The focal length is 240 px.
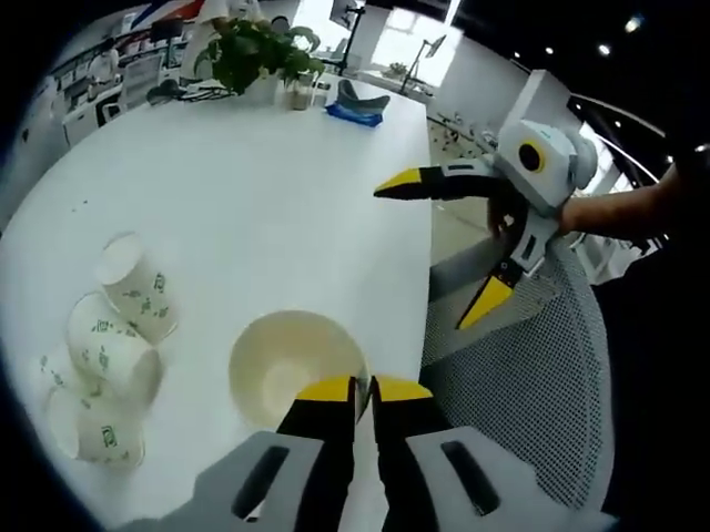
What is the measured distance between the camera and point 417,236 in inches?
13.80

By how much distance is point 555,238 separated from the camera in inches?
7.40

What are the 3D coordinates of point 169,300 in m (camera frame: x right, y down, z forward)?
(-0.169, 0.031, 0.155)

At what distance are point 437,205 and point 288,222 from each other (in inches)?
85.06

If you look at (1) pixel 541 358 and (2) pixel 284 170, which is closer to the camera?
(1) pixel 541 358

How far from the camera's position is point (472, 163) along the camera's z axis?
20.4 centimetres

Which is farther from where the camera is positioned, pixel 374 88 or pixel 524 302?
pixel 374 88

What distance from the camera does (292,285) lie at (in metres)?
0.238

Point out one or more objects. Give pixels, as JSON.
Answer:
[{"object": "potted plant", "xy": [257, 51]}, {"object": "grey mesh chair", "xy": [521, 388]}]

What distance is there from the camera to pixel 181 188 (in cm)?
26.9

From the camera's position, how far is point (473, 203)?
100.02 inches

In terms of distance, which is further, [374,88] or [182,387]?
[374,88]

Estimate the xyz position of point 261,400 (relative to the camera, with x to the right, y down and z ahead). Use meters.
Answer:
(-0.057, 0.077, 0.110)

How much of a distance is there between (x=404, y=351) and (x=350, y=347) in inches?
5.03

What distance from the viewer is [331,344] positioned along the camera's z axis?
125 mm

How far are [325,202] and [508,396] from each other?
0.348m

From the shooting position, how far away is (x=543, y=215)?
0.523ft

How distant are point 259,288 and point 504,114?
5868 mm
